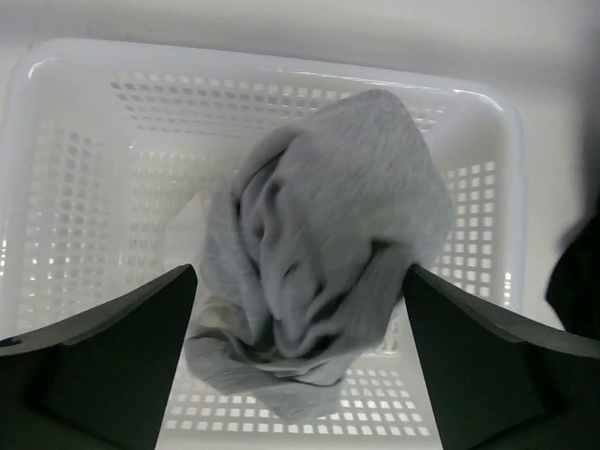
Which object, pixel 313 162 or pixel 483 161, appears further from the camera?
pixel 483 161

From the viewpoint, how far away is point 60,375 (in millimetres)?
69

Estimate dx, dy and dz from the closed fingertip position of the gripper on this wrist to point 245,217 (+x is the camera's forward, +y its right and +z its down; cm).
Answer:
(0.8, -2.3, -2.3)

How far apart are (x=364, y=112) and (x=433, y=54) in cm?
28.1

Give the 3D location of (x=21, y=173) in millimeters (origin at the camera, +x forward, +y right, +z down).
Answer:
(233, -181, -37)

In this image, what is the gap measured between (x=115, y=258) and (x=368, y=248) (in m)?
0.265

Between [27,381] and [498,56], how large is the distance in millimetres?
441

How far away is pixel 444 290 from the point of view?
11.3cm

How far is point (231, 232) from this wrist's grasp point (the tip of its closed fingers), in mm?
37

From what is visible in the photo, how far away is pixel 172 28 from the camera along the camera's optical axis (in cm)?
34.4

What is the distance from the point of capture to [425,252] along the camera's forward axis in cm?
14.7

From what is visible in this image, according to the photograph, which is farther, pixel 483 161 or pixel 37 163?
pixel 483 161

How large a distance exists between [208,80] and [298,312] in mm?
188

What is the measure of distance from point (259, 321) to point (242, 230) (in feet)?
0.137

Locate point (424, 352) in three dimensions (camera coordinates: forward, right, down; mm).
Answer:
(127, 42, 42)

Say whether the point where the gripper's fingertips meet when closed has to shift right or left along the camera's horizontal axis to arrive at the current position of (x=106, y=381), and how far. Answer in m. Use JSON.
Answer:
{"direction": "left", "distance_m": 0.044}

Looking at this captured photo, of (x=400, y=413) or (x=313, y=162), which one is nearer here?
(x=313, y=162)

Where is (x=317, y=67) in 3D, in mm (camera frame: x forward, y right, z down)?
(248, 10, -110)

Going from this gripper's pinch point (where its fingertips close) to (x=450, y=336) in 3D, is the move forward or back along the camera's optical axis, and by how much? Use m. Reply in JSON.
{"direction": "back", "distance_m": 0.045}

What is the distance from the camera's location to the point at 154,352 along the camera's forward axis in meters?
0.111

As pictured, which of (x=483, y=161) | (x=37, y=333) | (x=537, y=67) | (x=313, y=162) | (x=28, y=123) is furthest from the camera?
(x=537, y=67)

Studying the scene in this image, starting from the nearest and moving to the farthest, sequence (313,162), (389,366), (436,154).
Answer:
(313,162) < (436,154) < (389,366)

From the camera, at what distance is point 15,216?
9.09 inches

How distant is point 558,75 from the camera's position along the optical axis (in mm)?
372

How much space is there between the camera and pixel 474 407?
0.296ft

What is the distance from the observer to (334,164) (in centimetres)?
13.6

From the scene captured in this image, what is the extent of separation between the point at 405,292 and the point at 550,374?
0.088 m
